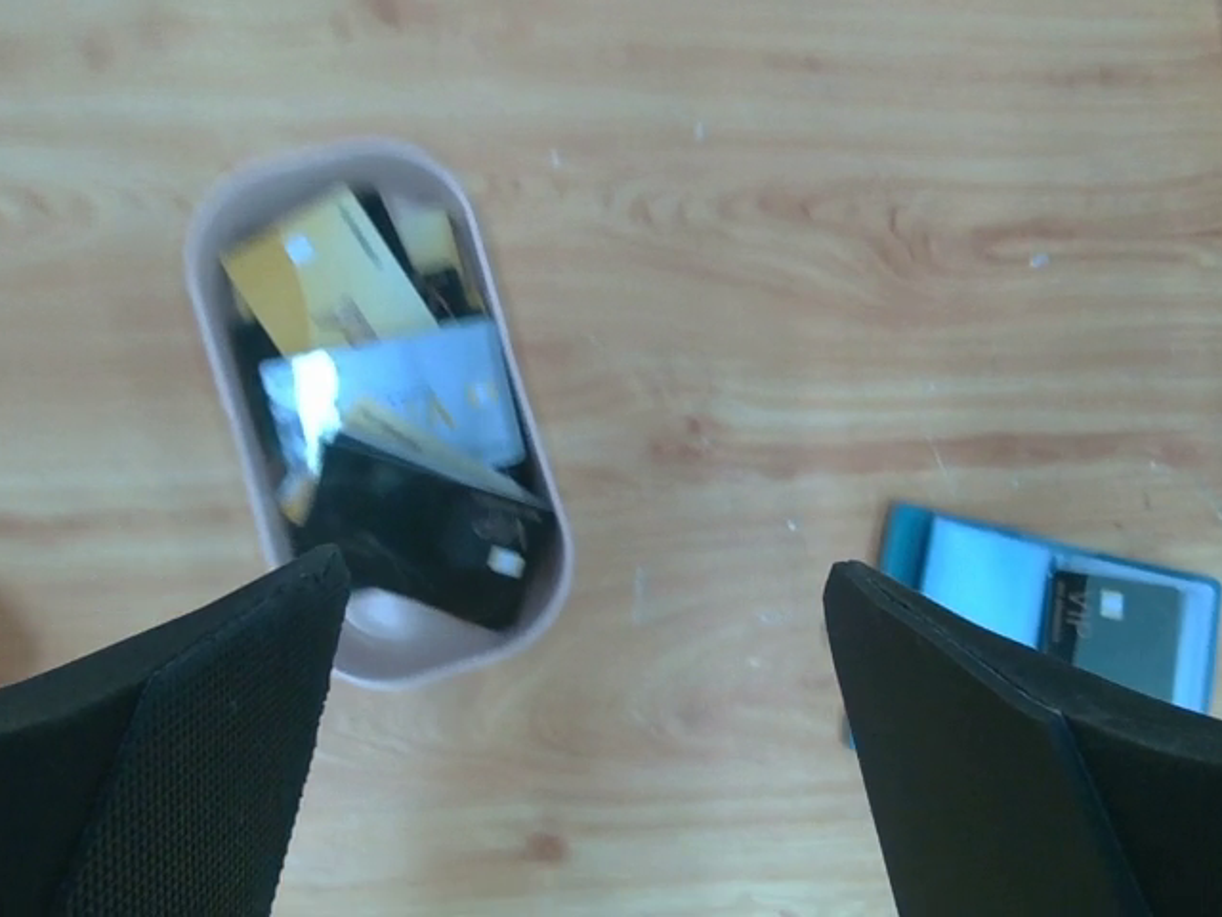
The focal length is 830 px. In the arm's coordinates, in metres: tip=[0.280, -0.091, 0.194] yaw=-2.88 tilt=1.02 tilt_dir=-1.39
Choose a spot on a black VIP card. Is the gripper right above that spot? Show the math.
Black VIP card: at (1112, 621)
Going straight down, the gripper lands at: (534, 578)
Error right in the image ≈ 0.243 m
Error up in the image ≈ -0.014 m
Image right, in the arm's axes = (cos(yaw), sin(yaw)) = (cos(-2.88), sin(-2.88)) = (-0.966, -0.259)
Image up, in the arm's axes = (-sin(yaw), cos(yaw)) = (0.259, -0.966)
Move = error right × image right + error up × image up = 0.243 × (-0.966, -0.259) + (-0.014) × (0.259, -0.966) = (-0.238, -0.049) m
Target = tip + move = (0.280, -0.091) + (-0.238, -0.049) = (0.042, -0.140) m
Distance to move = √((-0.238)² + (-0.049)²) = 0.243 m
Lined up (within 0.02 m)? 0.243 ≥ 0.02, so no
